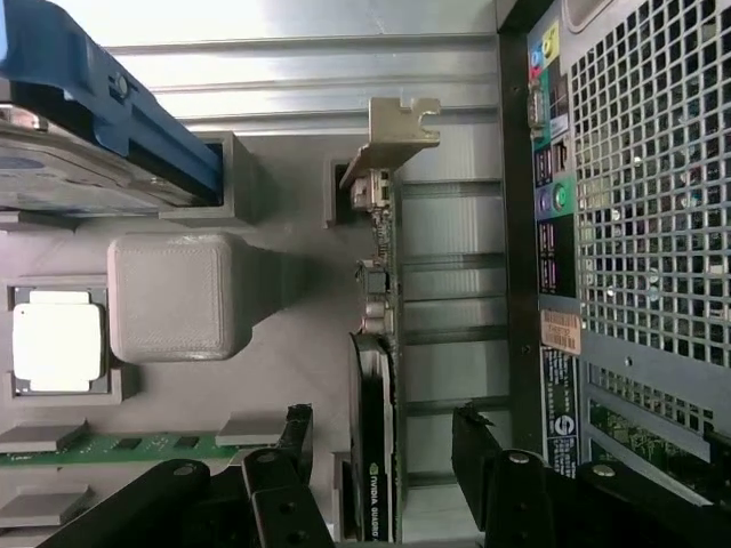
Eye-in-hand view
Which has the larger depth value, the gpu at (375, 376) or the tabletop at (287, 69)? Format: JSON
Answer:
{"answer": "tabletop"}
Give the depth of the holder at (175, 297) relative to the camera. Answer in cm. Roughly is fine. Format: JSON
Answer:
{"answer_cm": 10}
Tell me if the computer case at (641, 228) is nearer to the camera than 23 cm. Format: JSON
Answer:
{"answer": true}
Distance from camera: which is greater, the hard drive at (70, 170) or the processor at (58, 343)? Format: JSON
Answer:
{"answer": "processor"}
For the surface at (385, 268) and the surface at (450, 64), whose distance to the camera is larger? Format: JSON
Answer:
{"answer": "surface at (450, 64)"}
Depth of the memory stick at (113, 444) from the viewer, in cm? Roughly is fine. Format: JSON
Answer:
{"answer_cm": 22}
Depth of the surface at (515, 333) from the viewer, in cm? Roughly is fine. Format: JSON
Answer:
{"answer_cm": 23}
